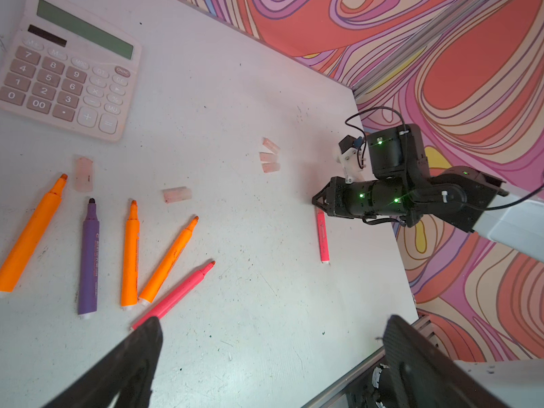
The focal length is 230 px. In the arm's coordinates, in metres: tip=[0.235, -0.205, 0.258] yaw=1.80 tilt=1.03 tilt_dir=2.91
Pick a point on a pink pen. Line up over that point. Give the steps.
Pink pen: at (165, 305)
Where the gripper would land: (148, 317)
Error right in the image ≈ 0.015 m
Error up in the image ≈ 0.013 m
Image right, in the arm's axes = (cos(yaw), sin(yaw)) = (cos(1.80), sin(1.80)) = (-0.227, 0.974)
Image up, in the arm's axes = (-sin(yaw), cos(yaw)) = (-0.974, -0.227)
Move = error right × image right + error up × image up = 0.015 × (-0.227, 0.974) + 0.013 × (-0.974, -0.227) = (-0.016, 0.012) m
Goal = tip + move = (0.235, -0.205) + (-0.016, 0.012) = (0.219, -0.193) m
Distance to move = √((-0.016)² + 0.012²) = 0.02000 m
Already lined up (within 0.02 m)? 0.02000 ≥ 0.02, so no
